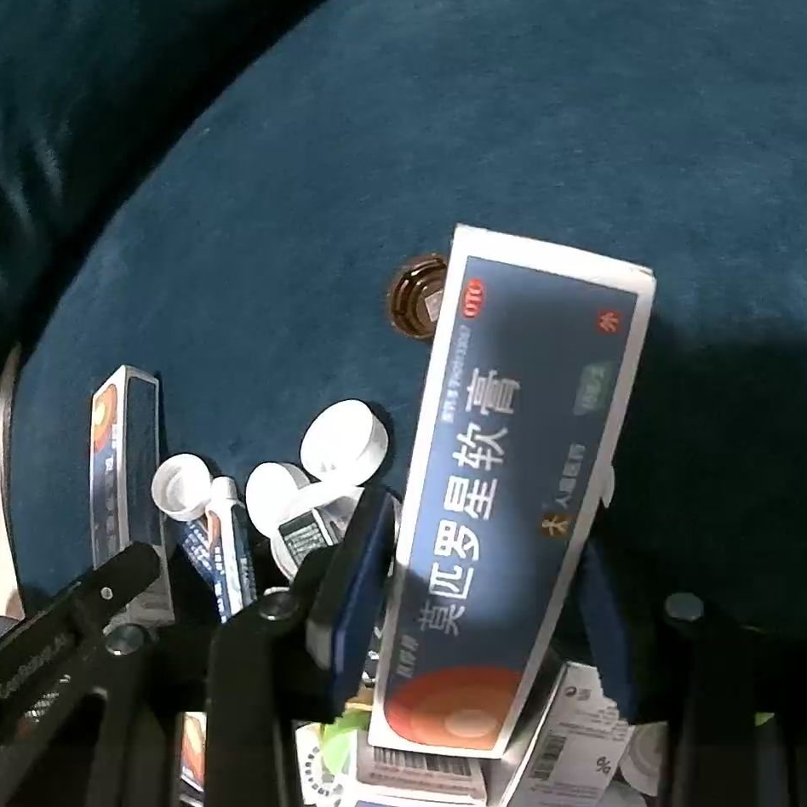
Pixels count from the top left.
- To remove the part of the long blue ointment box at pixel (540, 334) from the shot by discarding one half, left or right, which half goes?
- right
- Relative to the long blue ointment box at pixel (540, 334), is steering to the left a move away from or toward it?
- away from
